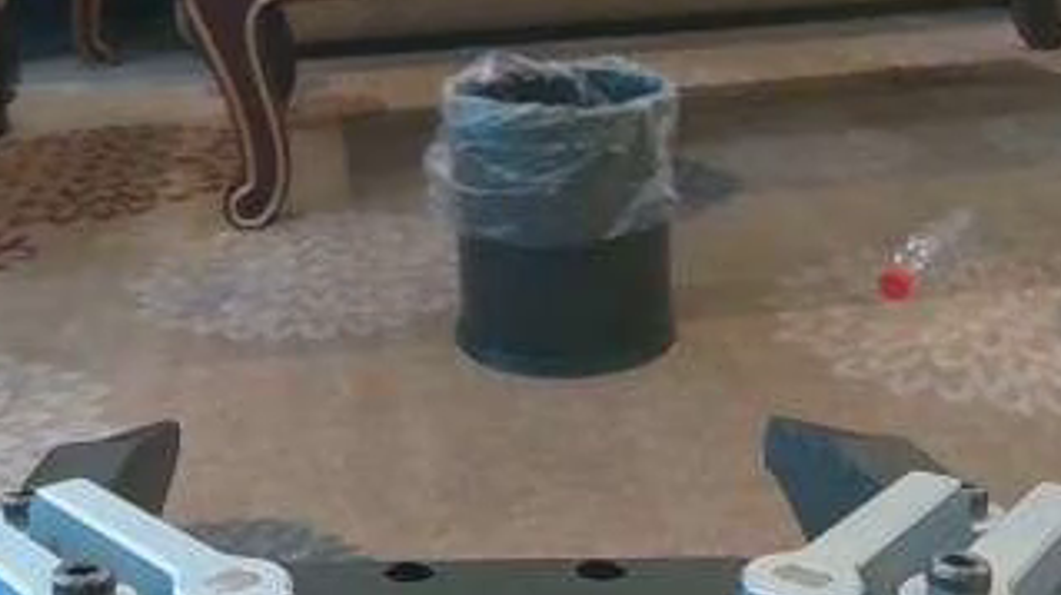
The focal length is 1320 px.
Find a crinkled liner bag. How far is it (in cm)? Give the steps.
Pixel: (553, 154)
Opposite edges: (430, 147), (670, 155)
Size in pixels = √((670 - 430)² + (155 - 147)²) = 240 px
Physical size ≈ 23.1 cm
Distance = focal length × physical size / size in pixels = 1320 × 23.1 / 240 = 127.1 cm
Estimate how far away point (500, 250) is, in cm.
127.6
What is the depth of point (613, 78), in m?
1.38
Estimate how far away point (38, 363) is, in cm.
139.0
